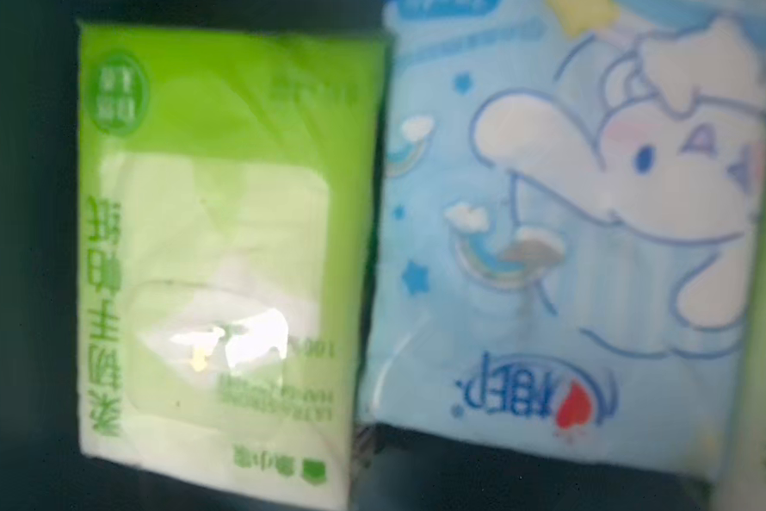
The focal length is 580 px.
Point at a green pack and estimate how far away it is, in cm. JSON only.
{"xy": [225, 126], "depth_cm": 8.7}
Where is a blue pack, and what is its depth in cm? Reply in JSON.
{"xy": [586, 28], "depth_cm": 7.5}
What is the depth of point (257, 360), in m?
0.09
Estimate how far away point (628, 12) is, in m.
0.07
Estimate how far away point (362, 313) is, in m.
0.09
